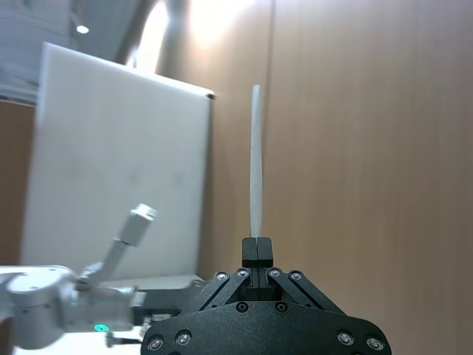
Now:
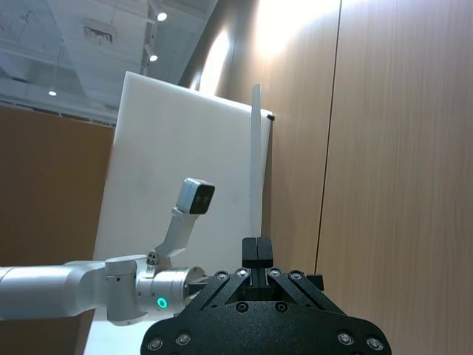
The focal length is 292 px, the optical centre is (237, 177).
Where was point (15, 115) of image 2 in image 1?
out of view
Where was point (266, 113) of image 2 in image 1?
[207, 92]
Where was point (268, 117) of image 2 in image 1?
[209, 96]
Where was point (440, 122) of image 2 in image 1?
[362, 103]
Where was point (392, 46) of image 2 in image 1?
[322, 30]
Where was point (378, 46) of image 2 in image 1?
[310, 28]
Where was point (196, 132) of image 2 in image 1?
[133, 112]
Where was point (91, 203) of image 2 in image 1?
[14, 192]
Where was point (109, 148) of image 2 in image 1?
[32, 130]
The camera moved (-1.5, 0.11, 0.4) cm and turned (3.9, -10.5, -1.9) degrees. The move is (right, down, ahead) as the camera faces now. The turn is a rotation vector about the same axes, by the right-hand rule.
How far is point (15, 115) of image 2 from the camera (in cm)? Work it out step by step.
Same point in image 1: out of view, so can't triangulate
Estimated depth ≈ 81.7 cm
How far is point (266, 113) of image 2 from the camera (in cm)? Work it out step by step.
Same point in image 1: (207, 92)
Lens distortion: small
With the camera's turn undone = (207, 92) rotated by (-3.9, 10.5, 1.9) degrees = (263, 113)
Shift in x = 263 − 266 = -3 px, too small to triangulate
Estimated depth ≈ 114.9 cm
